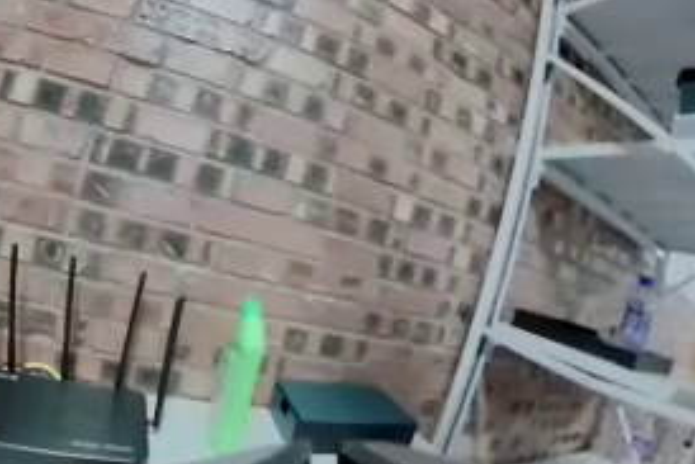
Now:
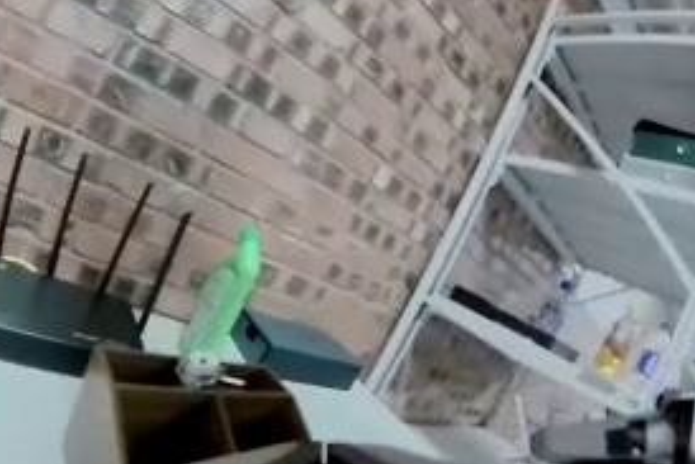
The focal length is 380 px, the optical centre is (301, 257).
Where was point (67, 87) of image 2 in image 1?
[51, 194]
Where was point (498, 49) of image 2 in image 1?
[503, 36]
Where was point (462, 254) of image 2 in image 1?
[520, 270]
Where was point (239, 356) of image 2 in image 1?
[276, 433]
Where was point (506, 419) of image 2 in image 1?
[611, 437]
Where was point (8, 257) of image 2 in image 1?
[31, 364]
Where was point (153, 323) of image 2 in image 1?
[175, 408]
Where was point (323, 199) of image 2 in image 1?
[340, 247]
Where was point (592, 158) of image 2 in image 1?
[640, 128]
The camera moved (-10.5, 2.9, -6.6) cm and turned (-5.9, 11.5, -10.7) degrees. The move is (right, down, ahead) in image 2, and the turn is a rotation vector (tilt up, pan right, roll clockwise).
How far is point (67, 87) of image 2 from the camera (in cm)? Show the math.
Same point in image 1: (51, 194)
Lens distortion: too large to triangulate
Estimated depth ≈ 49.9 cm
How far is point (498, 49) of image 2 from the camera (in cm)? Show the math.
Same point in image 1: (503, 36)
Lens distortion: too large to triangulate
Estimated depth ≈ 89.1 cm
